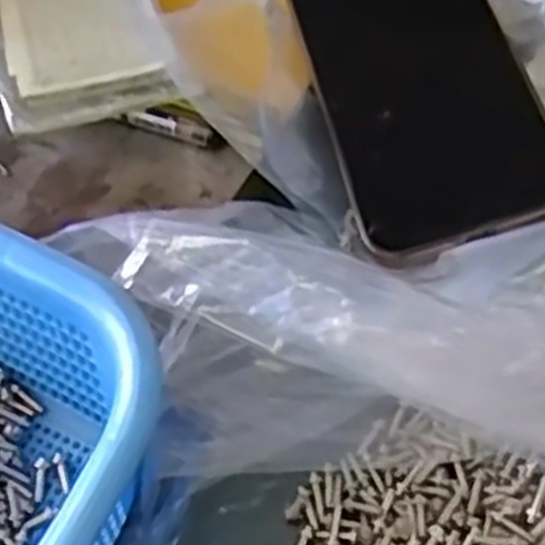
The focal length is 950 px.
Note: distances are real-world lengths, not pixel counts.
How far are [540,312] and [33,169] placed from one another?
20.4 centimetres

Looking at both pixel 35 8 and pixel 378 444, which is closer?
pixel 378 444

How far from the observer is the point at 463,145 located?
0.359 meters

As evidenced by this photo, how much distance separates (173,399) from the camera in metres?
0.306

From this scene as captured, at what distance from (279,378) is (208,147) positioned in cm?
10.6

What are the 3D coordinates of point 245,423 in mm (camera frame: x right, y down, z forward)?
(-9, 50, 311)

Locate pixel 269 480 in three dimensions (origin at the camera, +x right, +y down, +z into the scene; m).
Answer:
(-0.001, 0.067, 0.304)

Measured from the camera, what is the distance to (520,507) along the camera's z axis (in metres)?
0.289

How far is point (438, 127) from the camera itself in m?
0.366

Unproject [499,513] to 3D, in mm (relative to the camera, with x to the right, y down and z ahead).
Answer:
(70, 75, 289)

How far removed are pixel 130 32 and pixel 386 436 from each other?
0.649 ft

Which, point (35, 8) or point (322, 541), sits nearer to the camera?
point (322, 541)

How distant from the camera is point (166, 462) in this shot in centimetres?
29.2

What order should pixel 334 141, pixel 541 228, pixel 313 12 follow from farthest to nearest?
pixel 313 12 > pixel 334 141 > pixel 541 228

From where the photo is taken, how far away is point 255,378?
32.0 centimetres

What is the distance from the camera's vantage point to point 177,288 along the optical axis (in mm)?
288

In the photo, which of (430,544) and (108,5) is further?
(108,5)

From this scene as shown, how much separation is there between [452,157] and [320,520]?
5.75 inches

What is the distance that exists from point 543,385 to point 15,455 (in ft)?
0.577

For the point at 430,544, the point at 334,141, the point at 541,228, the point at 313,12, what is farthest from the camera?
the point at 313,12

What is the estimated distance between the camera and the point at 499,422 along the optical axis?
0.992ft

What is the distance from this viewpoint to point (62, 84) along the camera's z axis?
0.373m

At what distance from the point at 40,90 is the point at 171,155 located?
55 millimetres
